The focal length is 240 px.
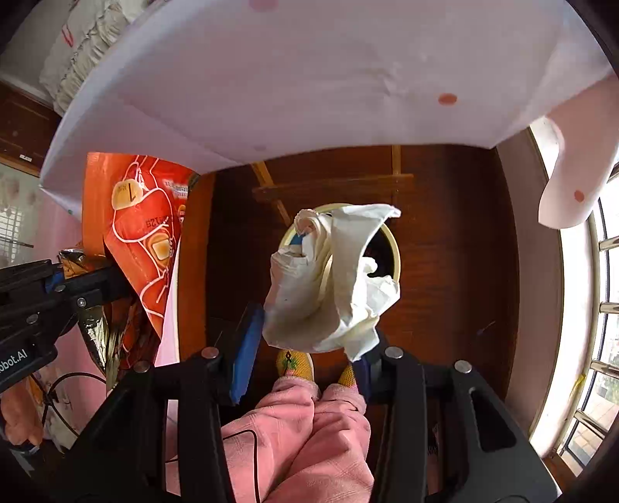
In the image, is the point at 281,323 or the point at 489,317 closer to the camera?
the point at 281,323

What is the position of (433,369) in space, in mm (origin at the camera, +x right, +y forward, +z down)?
(45, 65, 43)

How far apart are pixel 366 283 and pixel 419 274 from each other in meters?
0.608

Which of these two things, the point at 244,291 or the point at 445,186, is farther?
the point at 244,291

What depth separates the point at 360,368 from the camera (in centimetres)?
7.2

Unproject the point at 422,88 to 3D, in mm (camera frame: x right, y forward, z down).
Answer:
(62, 92, -81)

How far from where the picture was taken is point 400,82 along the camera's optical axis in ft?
0.302

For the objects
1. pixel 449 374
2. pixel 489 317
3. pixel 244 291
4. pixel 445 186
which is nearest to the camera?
pixel 449 374

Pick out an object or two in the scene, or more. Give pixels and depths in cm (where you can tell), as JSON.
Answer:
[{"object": "pinkish sheet", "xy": [310, 77]}, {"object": "crumpled white paper wad", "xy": [329, 286], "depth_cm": 9.5}, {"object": "snack bag", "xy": [142, 232]}]

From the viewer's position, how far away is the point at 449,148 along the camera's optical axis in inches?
24.86

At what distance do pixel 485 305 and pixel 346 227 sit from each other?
697mm

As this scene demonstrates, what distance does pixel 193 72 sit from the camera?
88mm

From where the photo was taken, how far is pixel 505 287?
20.07 inches

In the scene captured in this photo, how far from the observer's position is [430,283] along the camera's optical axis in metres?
0.600

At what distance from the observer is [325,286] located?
0.096 m

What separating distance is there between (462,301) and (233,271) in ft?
2.454

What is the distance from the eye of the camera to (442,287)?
0.585m

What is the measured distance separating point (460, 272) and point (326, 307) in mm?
651
